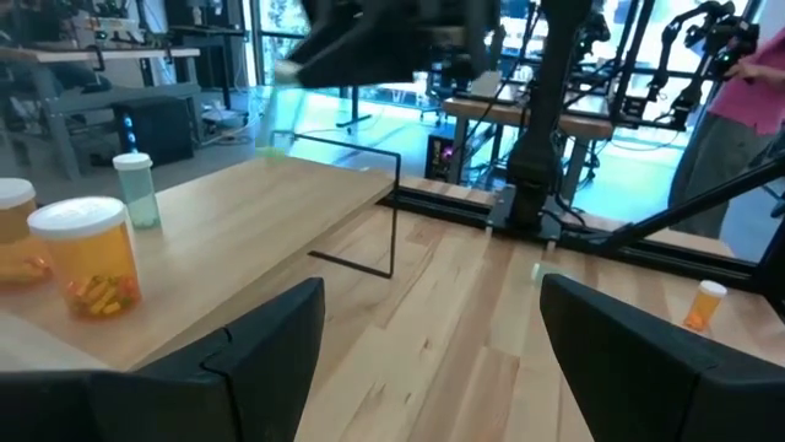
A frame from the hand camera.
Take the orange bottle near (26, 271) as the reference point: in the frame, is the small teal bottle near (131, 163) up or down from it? up
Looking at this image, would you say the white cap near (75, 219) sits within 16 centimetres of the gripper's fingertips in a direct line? no
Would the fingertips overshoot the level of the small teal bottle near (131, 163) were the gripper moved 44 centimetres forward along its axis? yes
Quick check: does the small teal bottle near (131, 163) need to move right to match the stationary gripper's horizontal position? yes
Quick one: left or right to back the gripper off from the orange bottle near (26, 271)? right
